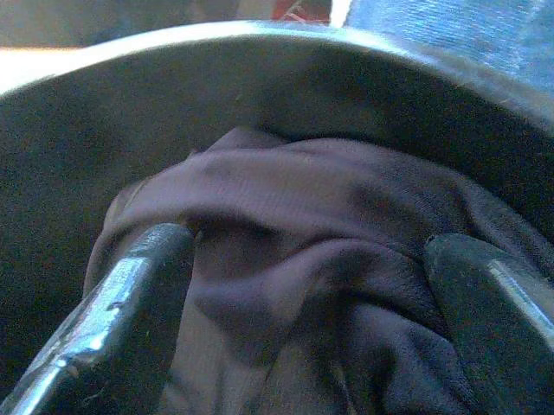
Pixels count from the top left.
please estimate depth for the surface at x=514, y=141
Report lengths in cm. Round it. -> I'd estimate 9 cm.
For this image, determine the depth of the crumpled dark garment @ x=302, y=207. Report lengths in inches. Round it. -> 4 in from the camera.
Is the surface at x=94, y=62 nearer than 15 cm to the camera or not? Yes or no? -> Yes
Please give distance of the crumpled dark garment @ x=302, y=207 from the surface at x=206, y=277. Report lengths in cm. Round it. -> About 4 cm.
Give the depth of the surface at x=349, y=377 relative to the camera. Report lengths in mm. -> 101 mm from the camera.
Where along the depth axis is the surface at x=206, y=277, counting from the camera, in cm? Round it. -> The camera is 11 cm from the surface at x=206, y=277.
